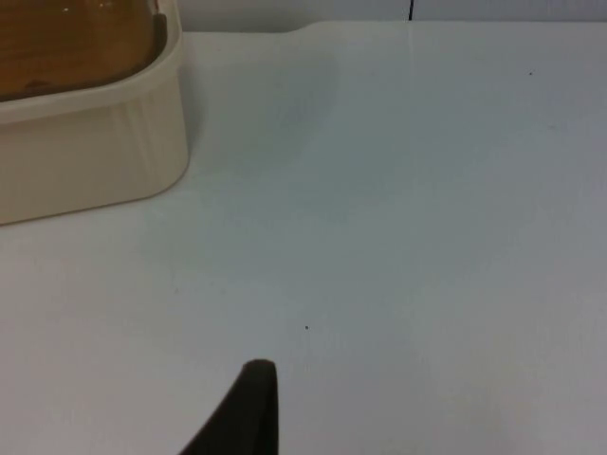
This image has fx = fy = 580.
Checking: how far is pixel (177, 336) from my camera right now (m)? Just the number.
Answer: 0.441
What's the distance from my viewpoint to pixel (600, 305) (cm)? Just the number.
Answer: 45.0
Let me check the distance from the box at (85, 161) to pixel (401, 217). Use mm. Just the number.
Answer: 272
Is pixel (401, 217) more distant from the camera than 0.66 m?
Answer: No
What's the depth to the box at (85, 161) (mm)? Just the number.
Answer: 477
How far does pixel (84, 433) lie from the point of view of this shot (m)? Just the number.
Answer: 0.394
